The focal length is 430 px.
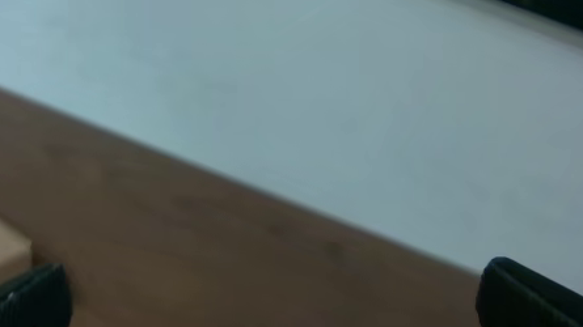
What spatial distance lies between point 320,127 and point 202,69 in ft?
0.63

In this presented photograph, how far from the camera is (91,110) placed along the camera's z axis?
665 millimetres

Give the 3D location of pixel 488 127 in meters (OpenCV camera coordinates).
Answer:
(0.271, -0.050, 0.598)

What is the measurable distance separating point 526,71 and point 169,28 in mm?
486

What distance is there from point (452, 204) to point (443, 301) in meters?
0.14

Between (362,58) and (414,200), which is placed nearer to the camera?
(362,58)

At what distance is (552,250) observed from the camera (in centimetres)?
66.7

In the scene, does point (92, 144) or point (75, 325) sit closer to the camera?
point (75, 325)

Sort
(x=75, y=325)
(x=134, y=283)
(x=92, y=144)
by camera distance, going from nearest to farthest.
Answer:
(x=75, y=325)
(x=134, y=283)
(x=92, y=144)

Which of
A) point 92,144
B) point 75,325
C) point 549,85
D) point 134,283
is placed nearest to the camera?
point 75,325

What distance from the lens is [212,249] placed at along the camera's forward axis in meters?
0.53

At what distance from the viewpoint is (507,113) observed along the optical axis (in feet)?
1.92

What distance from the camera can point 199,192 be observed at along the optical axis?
62.0 centimetres

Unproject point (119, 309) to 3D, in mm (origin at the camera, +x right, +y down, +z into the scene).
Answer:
(-168, 143, 414)

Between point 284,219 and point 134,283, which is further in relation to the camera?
point 284,219

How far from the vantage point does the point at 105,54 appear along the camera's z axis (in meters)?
0.62

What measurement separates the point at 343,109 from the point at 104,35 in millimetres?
370

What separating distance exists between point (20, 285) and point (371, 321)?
0.50 meters

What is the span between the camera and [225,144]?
0.66 meters

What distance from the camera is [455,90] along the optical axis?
58.2cm

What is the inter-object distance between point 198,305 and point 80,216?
18.0 centimetres

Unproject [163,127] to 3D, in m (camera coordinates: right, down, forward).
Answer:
(-0.203, -0.057, 0.662)

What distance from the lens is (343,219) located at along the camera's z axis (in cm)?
69.2
